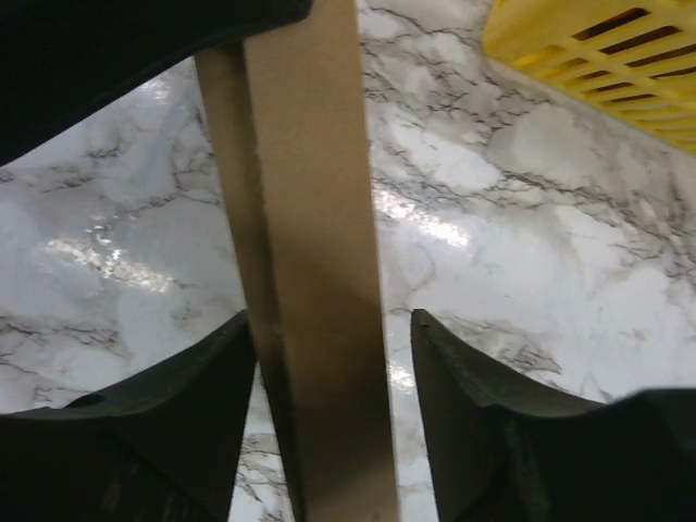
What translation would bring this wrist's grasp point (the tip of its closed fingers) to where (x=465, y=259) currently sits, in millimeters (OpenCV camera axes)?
(78, -22, 119)

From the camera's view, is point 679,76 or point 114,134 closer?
point 679,76

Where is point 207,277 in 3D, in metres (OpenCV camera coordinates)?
(-0.080, 0.008, 0.238)

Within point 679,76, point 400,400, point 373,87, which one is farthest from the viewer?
point 400,400

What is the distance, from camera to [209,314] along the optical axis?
0.242 metres

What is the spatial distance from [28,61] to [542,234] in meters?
0.274

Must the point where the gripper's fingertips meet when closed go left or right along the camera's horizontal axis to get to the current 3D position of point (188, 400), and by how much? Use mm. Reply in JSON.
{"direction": "left", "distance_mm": 26}

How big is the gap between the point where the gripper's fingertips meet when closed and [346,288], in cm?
3.7

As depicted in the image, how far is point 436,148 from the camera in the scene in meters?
0.251

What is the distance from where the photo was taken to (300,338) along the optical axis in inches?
4.44

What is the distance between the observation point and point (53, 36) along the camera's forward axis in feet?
0.219

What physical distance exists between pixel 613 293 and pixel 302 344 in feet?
0.885

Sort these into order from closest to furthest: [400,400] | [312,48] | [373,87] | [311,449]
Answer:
[312,48] → [311,449] → [373,87] → [400,400]

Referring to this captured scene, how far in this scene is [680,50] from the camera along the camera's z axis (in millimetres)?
165

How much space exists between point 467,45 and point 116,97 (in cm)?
22.1

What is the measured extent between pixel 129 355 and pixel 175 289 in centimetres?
4.5

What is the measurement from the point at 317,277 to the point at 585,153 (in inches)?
9.41

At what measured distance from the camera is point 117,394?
7.9 cm

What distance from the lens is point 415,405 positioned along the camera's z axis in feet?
0.920

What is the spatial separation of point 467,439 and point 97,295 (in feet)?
0.714

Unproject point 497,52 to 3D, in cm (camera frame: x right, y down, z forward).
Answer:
(7.8, -11.2, 22.6)

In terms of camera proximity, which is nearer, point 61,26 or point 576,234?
point 61,26

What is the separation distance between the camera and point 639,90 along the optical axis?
20.6cm

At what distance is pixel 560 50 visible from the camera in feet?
0.654

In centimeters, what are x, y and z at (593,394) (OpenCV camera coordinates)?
(17.8, 9.6, 31.0)

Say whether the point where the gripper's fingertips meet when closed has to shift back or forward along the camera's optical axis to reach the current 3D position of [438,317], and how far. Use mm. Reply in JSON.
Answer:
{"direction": "forward", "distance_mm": 123}
